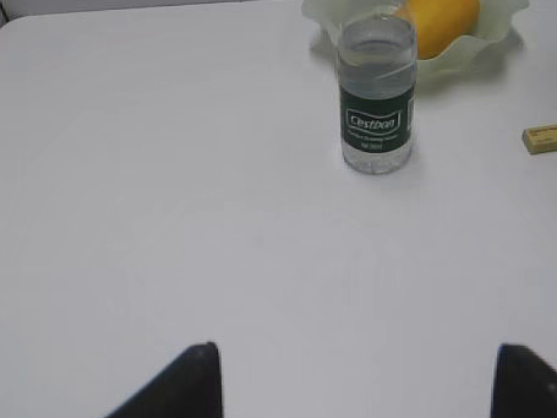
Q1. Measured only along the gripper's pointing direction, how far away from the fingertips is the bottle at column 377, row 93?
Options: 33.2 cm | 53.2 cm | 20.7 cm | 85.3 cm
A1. 33.2 cm

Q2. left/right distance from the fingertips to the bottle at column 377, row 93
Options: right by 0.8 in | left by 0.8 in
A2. right by 0.8 in

